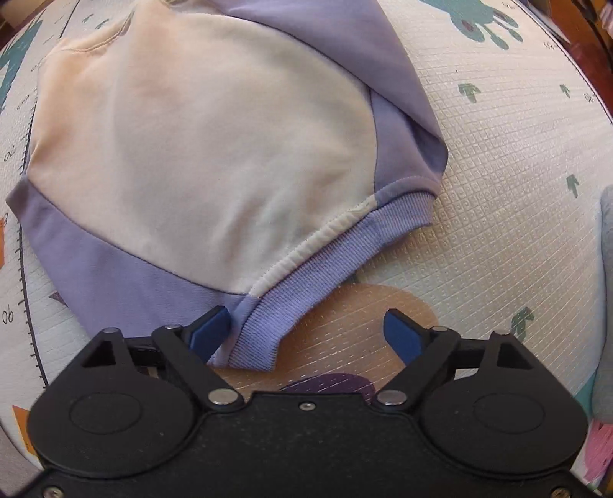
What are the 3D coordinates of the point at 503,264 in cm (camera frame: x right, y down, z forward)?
(12.0, 1.1, 14.6)

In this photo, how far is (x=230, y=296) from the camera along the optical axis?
0.137 m

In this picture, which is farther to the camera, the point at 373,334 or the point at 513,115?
the point at 513,115

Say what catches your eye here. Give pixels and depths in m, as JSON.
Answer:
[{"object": "sweatshirt", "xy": [199, 153], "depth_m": 0.152}, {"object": "play mat", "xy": [516, 192], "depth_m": 0.156}]

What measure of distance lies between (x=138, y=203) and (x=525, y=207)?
250mm

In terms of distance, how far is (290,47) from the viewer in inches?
6.81

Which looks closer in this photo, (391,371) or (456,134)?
(391,371)

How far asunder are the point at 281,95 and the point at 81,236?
158mm

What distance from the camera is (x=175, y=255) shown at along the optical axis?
141 mm

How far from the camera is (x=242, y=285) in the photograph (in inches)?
5.44

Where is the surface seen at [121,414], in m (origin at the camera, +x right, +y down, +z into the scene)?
(-0.041, 0.037, 0.044)

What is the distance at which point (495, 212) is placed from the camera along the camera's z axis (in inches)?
6.00

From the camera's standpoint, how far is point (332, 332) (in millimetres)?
138

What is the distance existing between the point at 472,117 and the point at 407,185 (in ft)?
0.315

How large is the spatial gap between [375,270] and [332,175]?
0.179ft

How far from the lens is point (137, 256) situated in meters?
0.140

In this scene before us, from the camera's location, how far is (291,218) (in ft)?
0.469

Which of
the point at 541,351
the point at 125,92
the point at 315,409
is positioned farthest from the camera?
the point at 125,92
